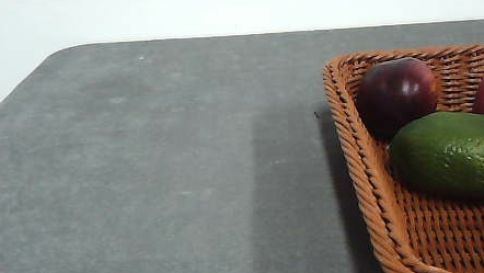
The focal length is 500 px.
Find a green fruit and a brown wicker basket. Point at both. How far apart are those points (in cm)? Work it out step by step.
Green fruit: pixel (468, 155), depth ≈ 29.8 cm
Brown wicker basket: pixel (438, 250), depth ≈ 29.0 cm
Difference across the image ≈ 6.0 cm
Depth difference = 29.8 - 29.0 = 0.8 cm
Total distance = sqrt(difference across the image^2 + depth difference^2) = sqrt(6.0^2 + 0.8^2) = 6.1 cm
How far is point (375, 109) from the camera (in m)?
0.38
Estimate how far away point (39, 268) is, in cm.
31.3
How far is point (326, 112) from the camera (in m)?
0.48
